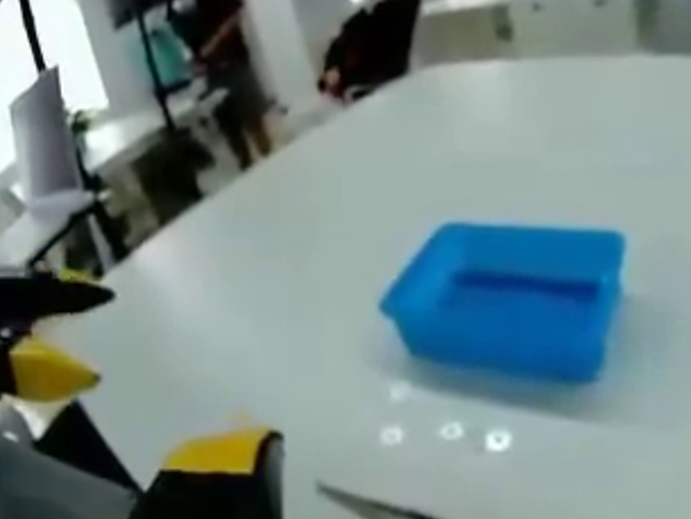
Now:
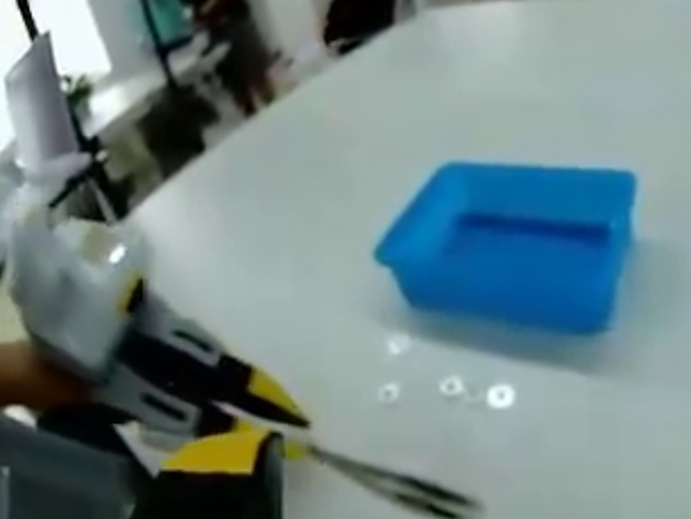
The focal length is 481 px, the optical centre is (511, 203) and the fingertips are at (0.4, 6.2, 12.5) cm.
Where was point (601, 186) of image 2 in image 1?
[591, 246]
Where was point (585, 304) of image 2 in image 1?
[576, 356]
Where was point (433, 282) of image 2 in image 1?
[433, 333]
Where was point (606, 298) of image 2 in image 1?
[596, 350]
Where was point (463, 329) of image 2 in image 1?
[462, 378]
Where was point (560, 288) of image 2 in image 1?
[553, 341]
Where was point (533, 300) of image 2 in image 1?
[529, 351]
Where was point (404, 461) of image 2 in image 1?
[405, 497]
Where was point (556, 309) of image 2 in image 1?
[548, 360]
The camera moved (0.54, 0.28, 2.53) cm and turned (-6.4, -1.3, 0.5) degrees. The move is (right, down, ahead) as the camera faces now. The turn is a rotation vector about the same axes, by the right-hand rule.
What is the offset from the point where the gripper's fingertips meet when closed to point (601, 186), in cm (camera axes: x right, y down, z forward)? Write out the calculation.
Same point in image 1: (591, 246)
Lens distortion: small
With the camera's turn undone = (591, 246) rotated by (6.4, 1.3, -0.5) degrees = (602, 191)
Shift in y = 191 − 186 = 5 px, too small to triangulate
Depth ≈ 37.0 cm
Right of the camera = (x − centre x) × depth / focal length = (601 − 511) × 37.0 / 481 = 6.9 cm
Down from the camera = (y − centre y) × depth / focal length = (186 − 203) × 37.0 / 481 = -1.3 cm
Offset = (right, down, depth) − fingertips = (6.9, -1.3, 37.0) − (0.4, 6.2, 12.5) = (6.5, -7.5, 24.5) cm
Between the fingers? no
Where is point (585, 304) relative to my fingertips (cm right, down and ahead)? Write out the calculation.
Same point in image 1: (576, 356)
Lens distortion: small
With the camera's turn undone = (576, 356) rotated by (6.4, 1.3, -0.5) degrees = (586, 298)
Shift in y = 298 − 304 = -6 px, too small to triangulate
Depth ≈ 29.2 cm
Right of the camera ≈ 4.6 cm
Down from the camera ≈ 6.3 cm
Offset = (right, down, depth) − fingertips = (4.6, 6.3, 29.2) − (0.4, 6.2, 12.5) = (4.2, 0.1, 16.7) cm
Between the fingers? no
